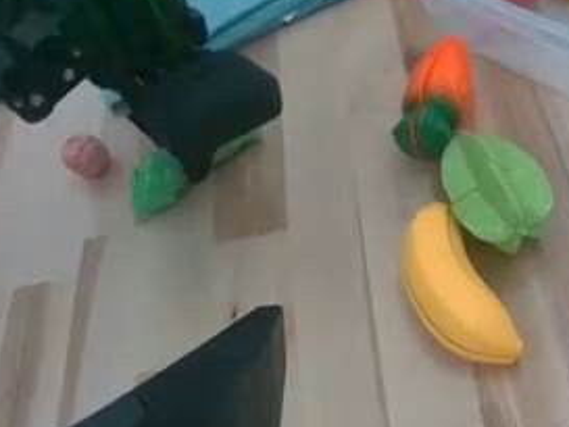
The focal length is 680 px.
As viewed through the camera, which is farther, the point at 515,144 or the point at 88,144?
the point at 88,144

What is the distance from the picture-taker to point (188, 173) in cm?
43.2

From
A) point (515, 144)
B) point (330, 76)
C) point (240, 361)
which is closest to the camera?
point (240, 361)

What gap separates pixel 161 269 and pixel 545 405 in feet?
0.754

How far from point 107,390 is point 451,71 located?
26.3 cm

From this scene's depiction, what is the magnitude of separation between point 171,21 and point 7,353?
214 mm

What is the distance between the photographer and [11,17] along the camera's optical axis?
0.277 meters

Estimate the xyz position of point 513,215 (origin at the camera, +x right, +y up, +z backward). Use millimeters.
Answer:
(114, -1, -325)

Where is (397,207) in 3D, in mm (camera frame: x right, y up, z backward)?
(66, 4, -389)

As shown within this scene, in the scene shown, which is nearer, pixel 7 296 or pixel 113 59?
pixel 113 59

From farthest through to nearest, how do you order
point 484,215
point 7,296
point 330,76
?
point 330,76 → point 7,296 → point 484,215

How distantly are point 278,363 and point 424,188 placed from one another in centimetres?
30.8

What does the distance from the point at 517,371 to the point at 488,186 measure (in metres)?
0.093

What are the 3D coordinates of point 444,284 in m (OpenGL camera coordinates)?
(0.077, -0.034, -0.318)

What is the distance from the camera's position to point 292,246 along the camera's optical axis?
0.396 metres

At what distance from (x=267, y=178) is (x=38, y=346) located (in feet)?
0.542

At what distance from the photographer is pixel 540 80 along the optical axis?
16.02 inches

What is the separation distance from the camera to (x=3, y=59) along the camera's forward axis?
0.329 m

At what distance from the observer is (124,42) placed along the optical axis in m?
0.350

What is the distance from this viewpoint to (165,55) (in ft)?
1.183

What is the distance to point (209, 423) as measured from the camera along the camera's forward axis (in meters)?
0.071

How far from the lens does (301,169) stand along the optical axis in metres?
0.428

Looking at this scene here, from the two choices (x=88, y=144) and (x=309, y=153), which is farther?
(x=88, y=144)
